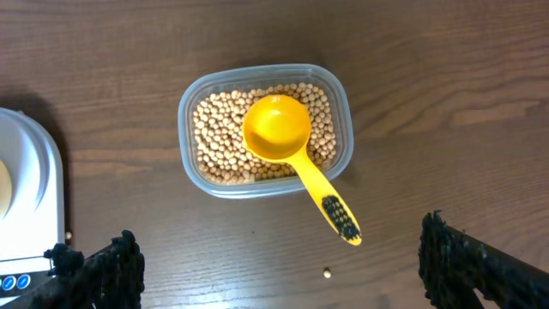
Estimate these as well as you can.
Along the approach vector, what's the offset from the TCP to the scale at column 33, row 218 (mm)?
157 millimetres
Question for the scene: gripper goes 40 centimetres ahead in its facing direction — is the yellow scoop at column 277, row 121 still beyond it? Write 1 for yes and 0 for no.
0
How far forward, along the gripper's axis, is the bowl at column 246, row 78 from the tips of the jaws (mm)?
201 millimetres
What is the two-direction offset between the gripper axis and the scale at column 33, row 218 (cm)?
left by 24.7 centimetres, down by 10.8 centimetres
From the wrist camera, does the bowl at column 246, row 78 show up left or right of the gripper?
left
